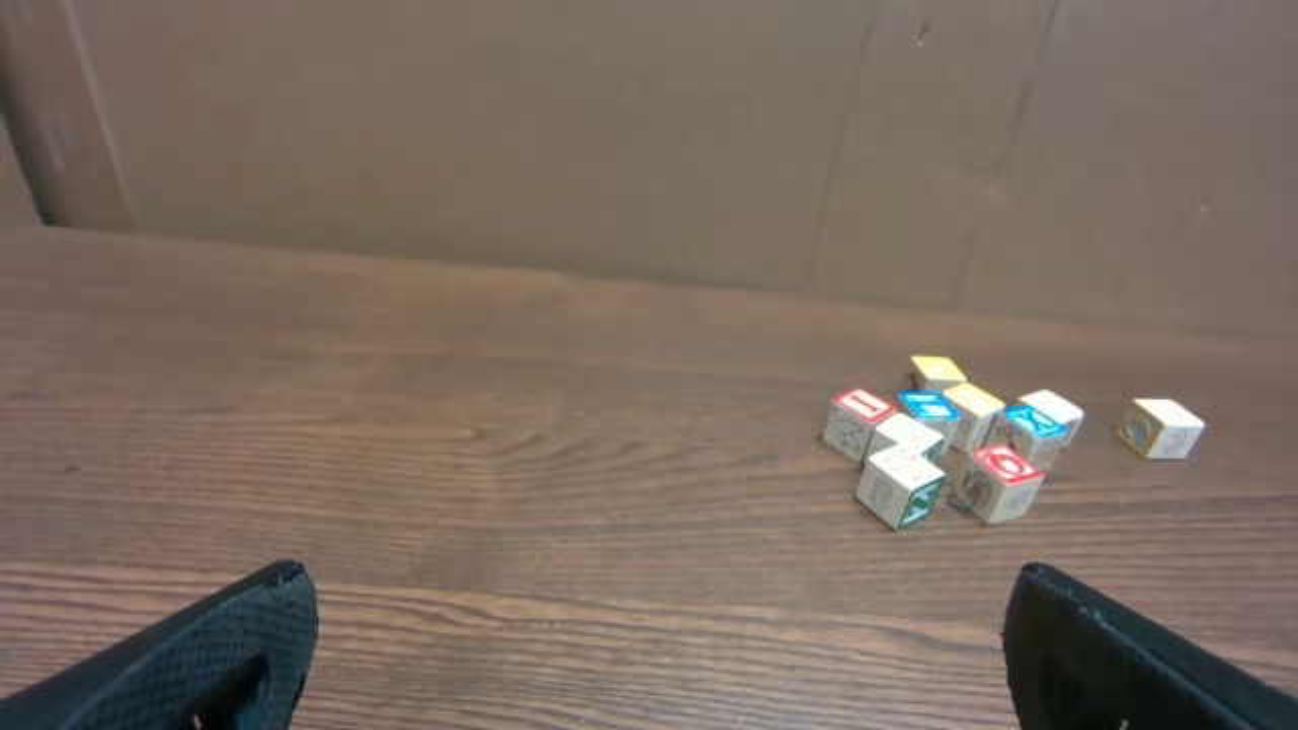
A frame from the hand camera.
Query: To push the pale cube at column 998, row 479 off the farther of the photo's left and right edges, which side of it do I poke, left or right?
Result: right
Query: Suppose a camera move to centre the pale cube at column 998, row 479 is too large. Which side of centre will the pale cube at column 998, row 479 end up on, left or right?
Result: left
